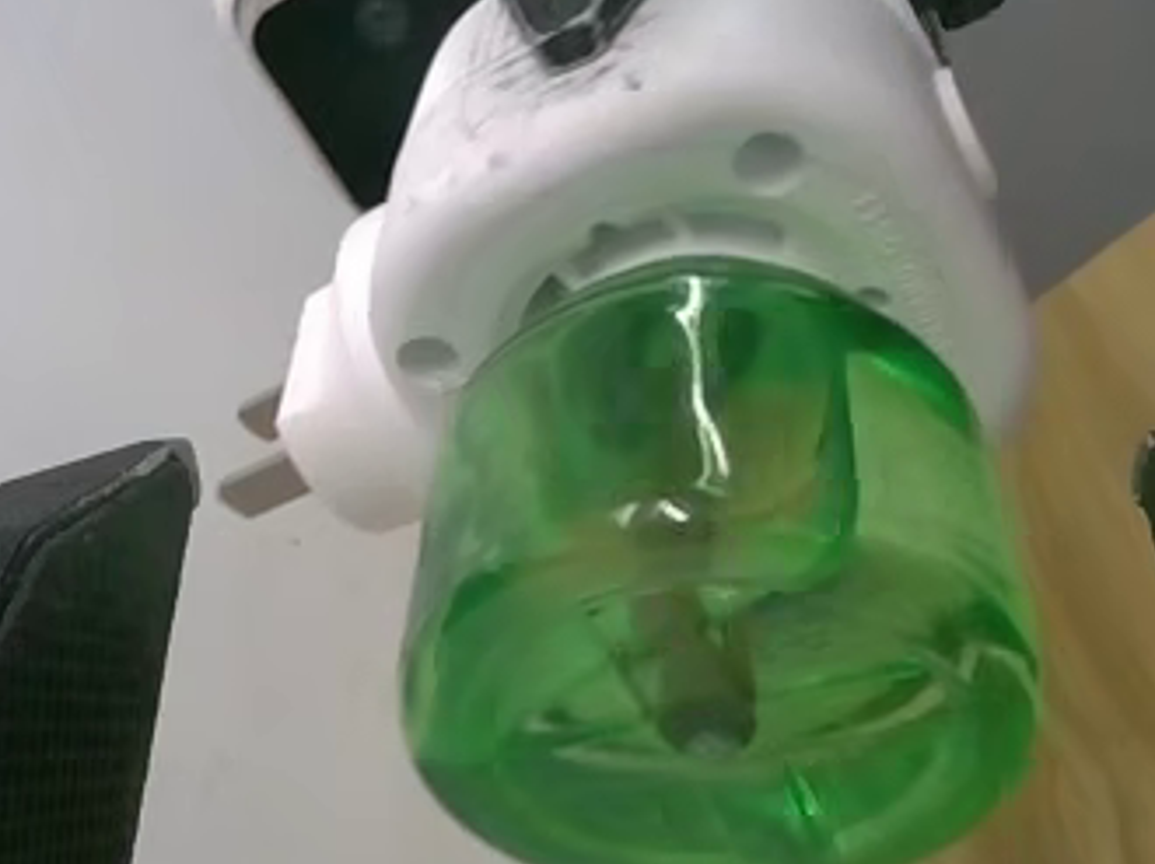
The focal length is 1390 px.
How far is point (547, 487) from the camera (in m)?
0.094
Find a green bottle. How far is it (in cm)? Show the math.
Location: (719, 645)
Endpoints: (418, 580), (1020, 580)
Size in the image = 1020 - 418 = 602 px
Physical size ≈ 4.1 cm
Distance = focal length * physical size / size in the image = 1390 * 4.1 / 602 = 9.5 cm
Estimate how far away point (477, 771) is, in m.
0.097
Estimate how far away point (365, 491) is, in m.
0.129
